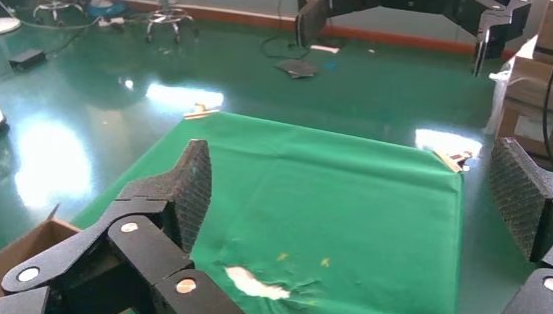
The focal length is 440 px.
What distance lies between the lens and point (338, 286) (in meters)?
0.584

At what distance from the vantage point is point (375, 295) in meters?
0.571

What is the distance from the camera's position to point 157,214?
11.8cm

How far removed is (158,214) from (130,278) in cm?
1.7

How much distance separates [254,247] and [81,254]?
55.0 centimetres

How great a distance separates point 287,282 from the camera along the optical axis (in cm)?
59.4

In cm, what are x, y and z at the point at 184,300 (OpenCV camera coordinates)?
(-1.7, 2.7, 8.6)

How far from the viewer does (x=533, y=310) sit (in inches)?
2.97

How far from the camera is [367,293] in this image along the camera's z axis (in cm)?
57.5

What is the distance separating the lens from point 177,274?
3.66 inches

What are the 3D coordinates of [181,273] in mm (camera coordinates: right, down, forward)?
(-19, 24, 93)

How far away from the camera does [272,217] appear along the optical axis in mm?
688

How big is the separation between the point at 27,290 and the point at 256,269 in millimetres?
536

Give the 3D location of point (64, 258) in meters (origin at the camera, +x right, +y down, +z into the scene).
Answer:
(-0.047, 0.022, 0.103)

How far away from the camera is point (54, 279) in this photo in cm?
9.8
